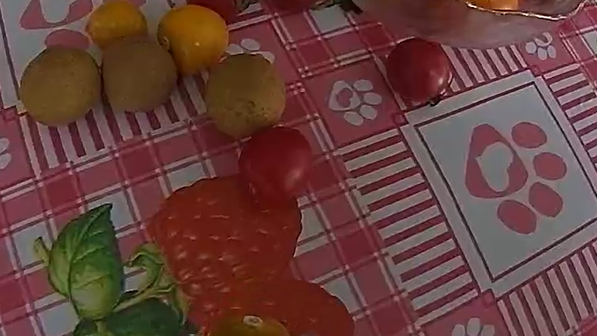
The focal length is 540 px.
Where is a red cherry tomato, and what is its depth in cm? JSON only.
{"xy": [276, 159], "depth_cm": 16.1}
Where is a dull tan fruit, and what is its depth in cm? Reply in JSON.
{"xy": [246, 88], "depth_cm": 16.3}
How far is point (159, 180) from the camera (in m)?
0.174
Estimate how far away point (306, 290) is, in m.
0.168
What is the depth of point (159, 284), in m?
0.164
